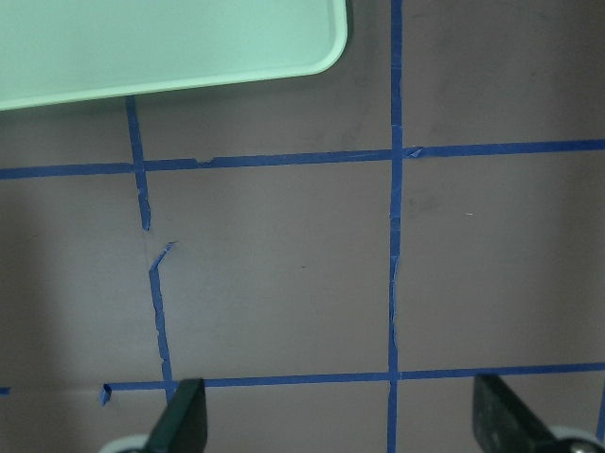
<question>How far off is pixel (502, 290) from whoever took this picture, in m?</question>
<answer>0.451 meters.</answer>
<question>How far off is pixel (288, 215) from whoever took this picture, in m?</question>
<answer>0.429 meters.</answer>
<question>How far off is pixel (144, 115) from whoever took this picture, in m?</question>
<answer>0.404 meters.</answer>
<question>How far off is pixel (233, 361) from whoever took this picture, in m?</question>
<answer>0.471 meters.</answer>
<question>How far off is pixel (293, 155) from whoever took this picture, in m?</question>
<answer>0.414 meters.</answer>
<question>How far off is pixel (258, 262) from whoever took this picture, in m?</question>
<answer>0.442 meters.</answer>
